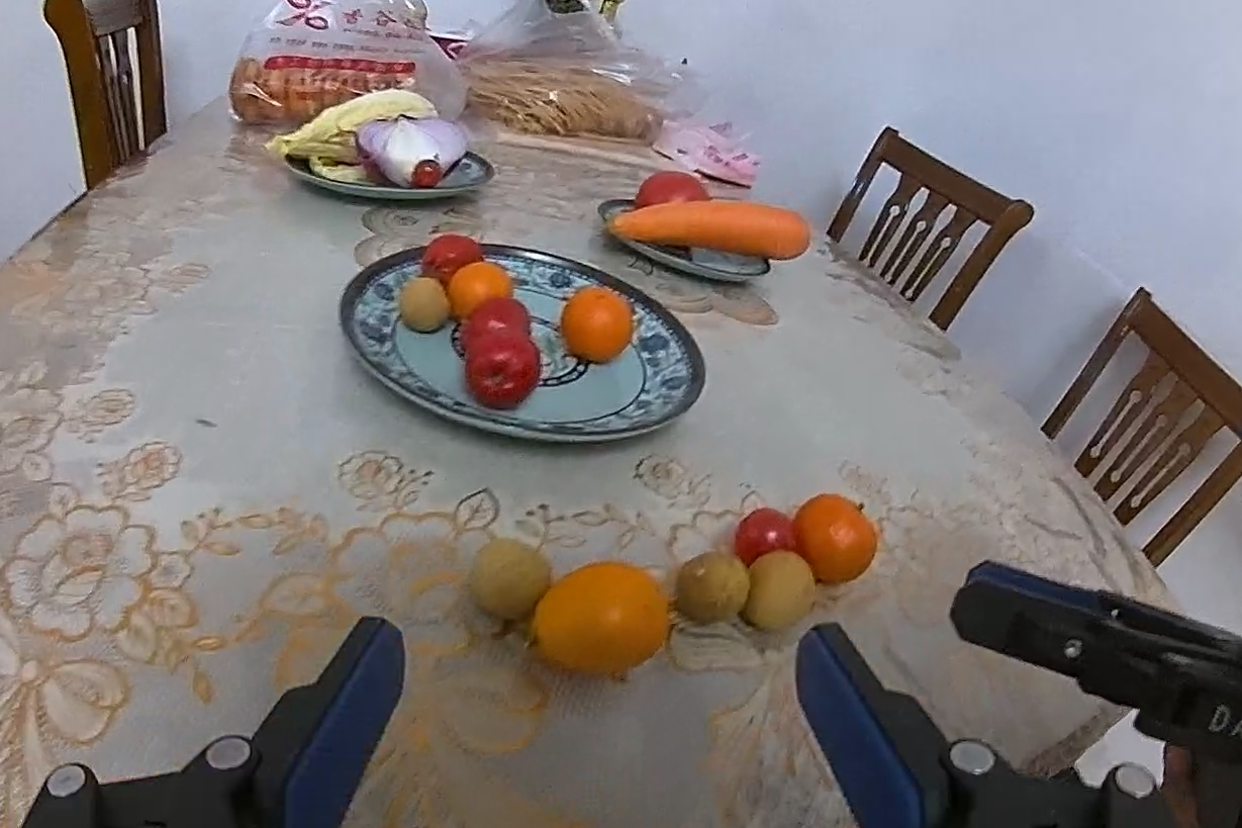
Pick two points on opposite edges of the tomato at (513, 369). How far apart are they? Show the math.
Real size ≈ 3.0 cm
Endpoints: (465, 369), (541, 369)
Apparent size = 541 − 465 = 76 px
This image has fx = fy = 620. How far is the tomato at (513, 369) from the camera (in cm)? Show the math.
Depth = focal length × real size / apparent size = 620 × 3.0 / 76 = 24.5 cm
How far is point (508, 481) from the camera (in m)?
0.228
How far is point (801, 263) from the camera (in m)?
0.580
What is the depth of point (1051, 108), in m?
0.916
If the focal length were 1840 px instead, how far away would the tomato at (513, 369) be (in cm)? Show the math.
Depth = focal length × real size / apparent size = 1840 × 3.0 / 76 = 72.6 cm
